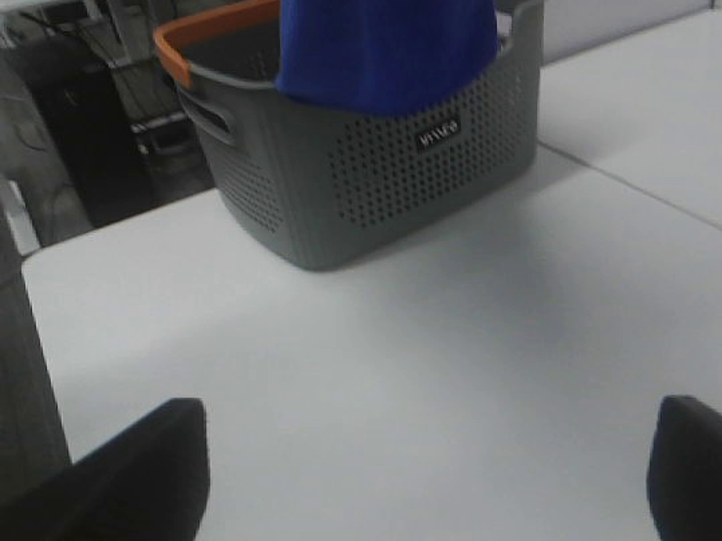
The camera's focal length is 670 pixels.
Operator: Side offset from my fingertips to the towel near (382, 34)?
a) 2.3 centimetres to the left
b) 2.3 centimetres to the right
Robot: a
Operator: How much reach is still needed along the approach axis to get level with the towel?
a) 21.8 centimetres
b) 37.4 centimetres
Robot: b
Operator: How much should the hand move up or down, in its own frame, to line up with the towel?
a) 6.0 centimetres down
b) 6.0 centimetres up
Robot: b
